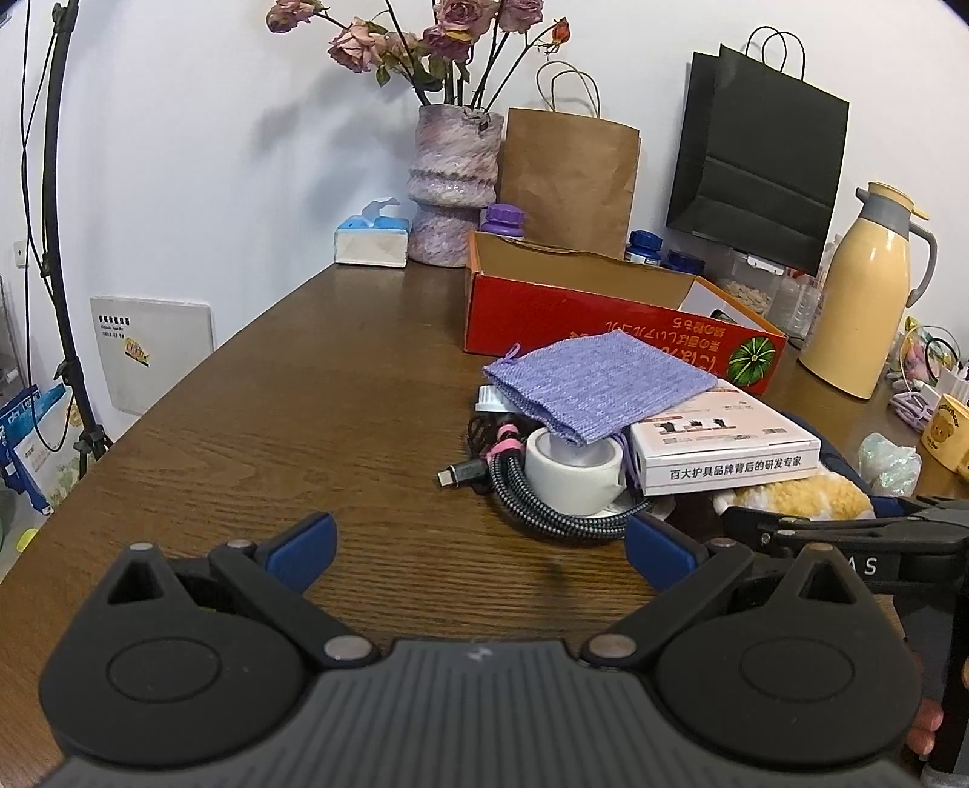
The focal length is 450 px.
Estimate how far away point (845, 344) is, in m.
0.474
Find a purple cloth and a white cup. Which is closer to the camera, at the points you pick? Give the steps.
Purple cloth: pixel (600, 382), depth ≈ 27.3 cm
White cup: pixel (573, 470), depth ≈ 20.8 cm
Comparison: 20.8 < 27.3
Closer to the camera: white cup
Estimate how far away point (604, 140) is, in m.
0.567
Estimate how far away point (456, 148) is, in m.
0.542
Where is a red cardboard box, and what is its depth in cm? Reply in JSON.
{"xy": [606, 316], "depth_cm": 36.9}
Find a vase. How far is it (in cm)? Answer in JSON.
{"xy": [455, 182], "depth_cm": 56.8}
